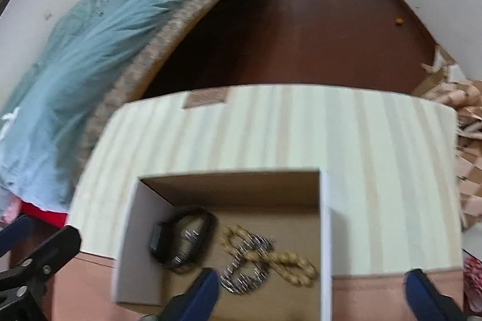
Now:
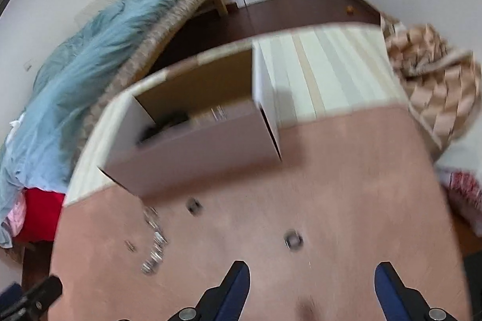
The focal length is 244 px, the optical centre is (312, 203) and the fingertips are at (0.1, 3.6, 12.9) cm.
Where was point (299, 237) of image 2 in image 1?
out of view
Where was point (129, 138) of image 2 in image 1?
[140, 242]
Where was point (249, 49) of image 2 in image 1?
[316, 170]
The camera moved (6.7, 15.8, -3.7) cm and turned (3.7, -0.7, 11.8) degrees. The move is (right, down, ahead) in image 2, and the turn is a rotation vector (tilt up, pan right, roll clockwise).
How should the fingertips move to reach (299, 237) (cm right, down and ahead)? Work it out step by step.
Same point in image 1: out of view, so can't triangulate
Estimated depth ~ 19.3 cm
Right of the camera = (x - centre x) * depth / focal length = (299 - 312) * 19.3 / 244 = -1.0 cm
Down from the camera = (y - centre y) * depth / focal length = (237 - 203) * 19.3 / 244 = 2.7 cm
From the fingertips = (right, down, depth) - fingertips = (-1.0, 2.7, 19.3) - (0.1, 3.6, 12.9) = (-1.1, -0.9, 6.4) cm
Between the fingers? no
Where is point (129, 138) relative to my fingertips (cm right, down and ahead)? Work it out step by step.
Same point in image 1: (140, 242)
Lens distortion: too large to triangulate
Estimated depth ~ 21.8 cm
Right of the camera ~ -21.4 cm
Down from the camera ~ -7.6 cm
From the fingertips = (right, down, depth) - fingertips = (-21.4, -7.6, 21.8) - (0.1, 3.6, 12.9) = (-21.5, -11.2, 8.9) cm
Between the fingers? no
